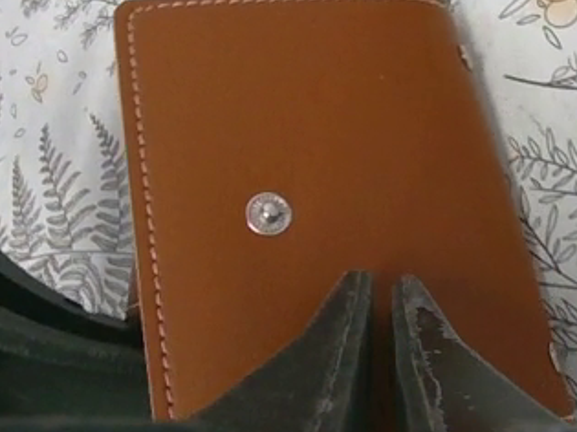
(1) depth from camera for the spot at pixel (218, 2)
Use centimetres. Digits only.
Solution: 17.6
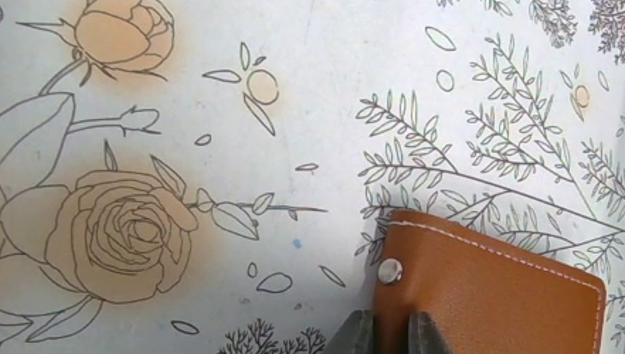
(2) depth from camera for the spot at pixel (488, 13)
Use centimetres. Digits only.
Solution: 17.9
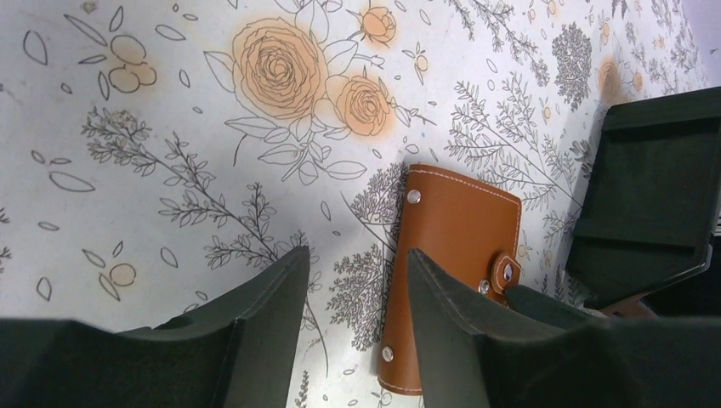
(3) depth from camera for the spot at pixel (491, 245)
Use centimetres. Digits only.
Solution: 19.2
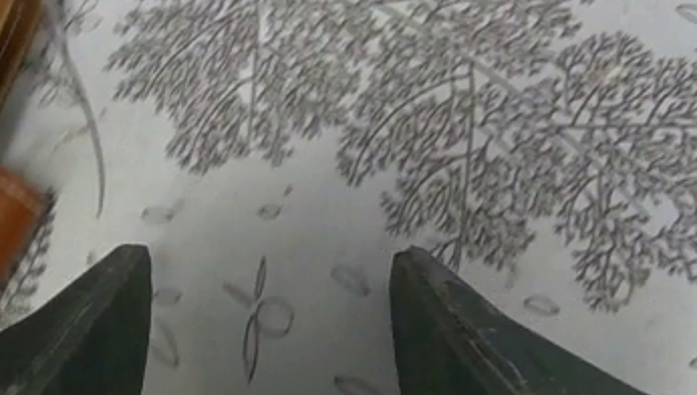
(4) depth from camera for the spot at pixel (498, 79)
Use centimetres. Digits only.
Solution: 16.5
